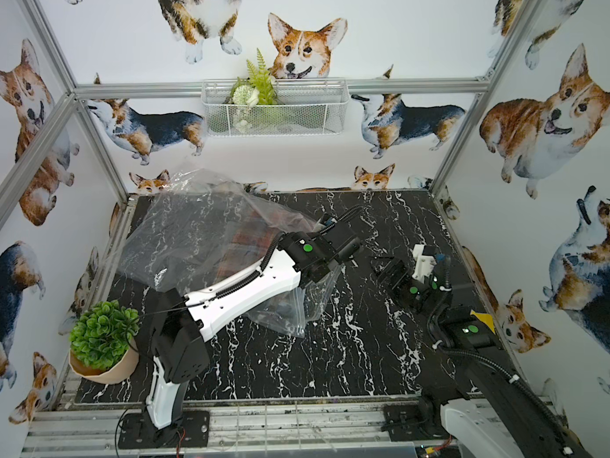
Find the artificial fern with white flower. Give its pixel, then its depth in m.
(251, 98), 0.828 m
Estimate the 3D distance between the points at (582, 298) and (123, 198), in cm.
137.0
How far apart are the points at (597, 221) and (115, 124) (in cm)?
125.5
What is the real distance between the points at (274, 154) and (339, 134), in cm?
27.4
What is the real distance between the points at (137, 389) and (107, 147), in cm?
75.6
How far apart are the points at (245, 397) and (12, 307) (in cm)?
55.8
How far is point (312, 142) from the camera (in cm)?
111.7
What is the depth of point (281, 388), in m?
0.81
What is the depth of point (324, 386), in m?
0.81
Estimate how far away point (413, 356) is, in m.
0.86
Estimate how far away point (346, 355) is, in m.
0.86
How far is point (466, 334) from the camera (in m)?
0.57
